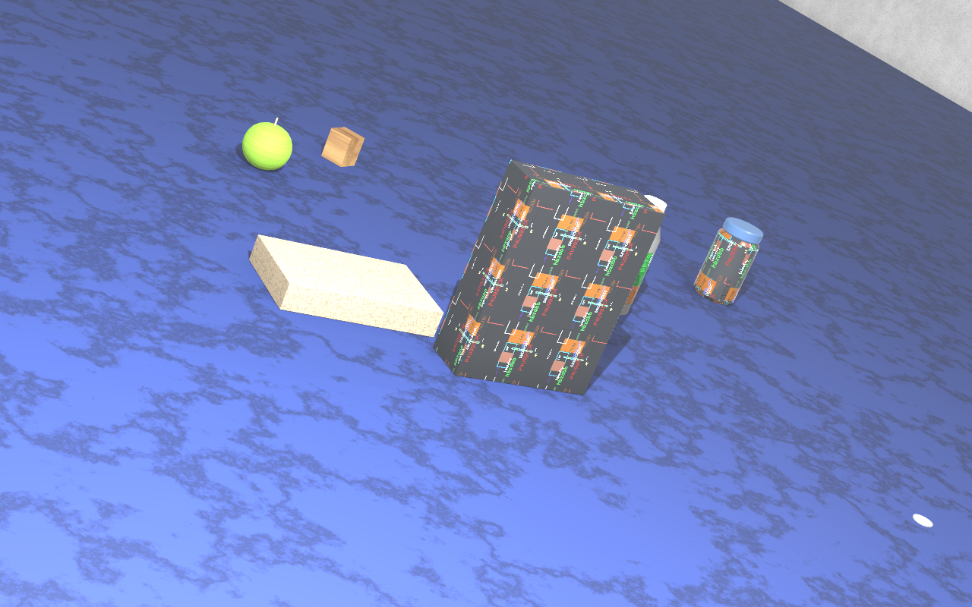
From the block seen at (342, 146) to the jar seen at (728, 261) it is 0.54 metres.
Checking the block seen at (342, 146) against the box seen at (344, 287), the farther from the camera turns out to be the block.
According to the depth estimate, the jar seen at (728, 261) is 2.19 metres from the camera.
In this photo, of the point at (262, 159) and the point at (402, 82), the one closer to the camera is the point at (262, 159).
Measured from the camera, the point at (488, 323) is 1.61 metres away.
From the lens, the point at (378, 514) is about 1.30 metres away.
